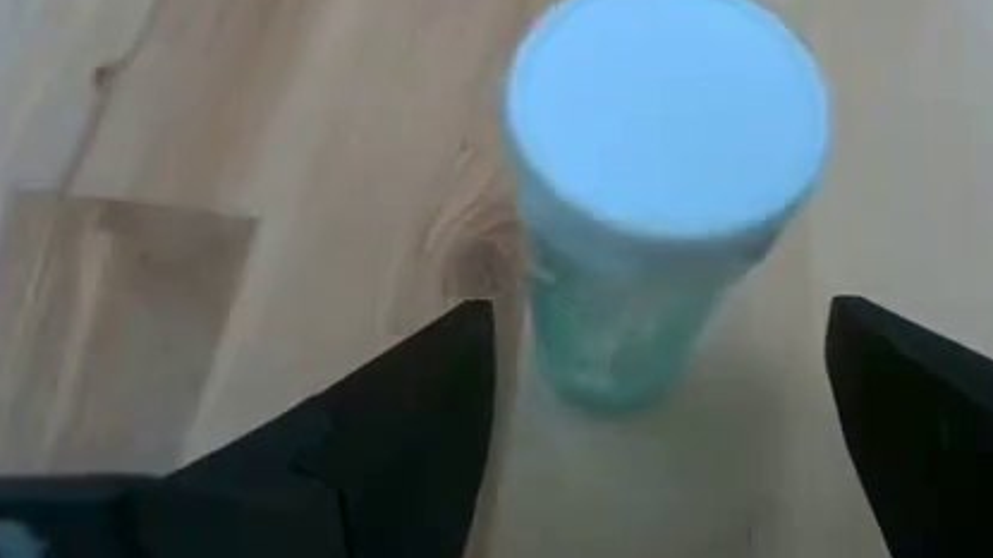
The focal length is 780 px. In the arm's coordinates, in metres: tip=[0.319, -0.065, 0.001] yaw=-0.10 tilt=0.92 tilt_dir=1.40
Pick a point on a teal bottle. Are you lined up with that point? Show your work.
Teal bottle: pixel (654, 204)
Going straight down, the gripper lands at: (671, 336)
Gap right in the image ≈ -0.011 m
Gap up in the image ≈ -0.013 m (measured parallel to the ground, though from here the point appears above the landing spot)
Image right, in the arm's axes = (cos(yaw), sin(yaw)) = (cos(-0.10), sin(-0.10)) = (0.995, -0.100)
Image up, in the arm's axes = (-sin(yaw), cos(yaw)) = (0.100, 0.995)
Move = gap right × image right + gap up × image up = -0.011 × (0.995, -0.100) + (-0.013) × (0.100, 0.995) = (-0.012, -0.012) m
Goal = tip + move = (0.319, -0.065) + (-0.012, -0.012) = (0.307, -0.077) m
Distance to move = √((-0.012)² + (-0.012)²) = 0.017 m
Lined up (within 0.02 m)? 0.017 < 0.02, so yes
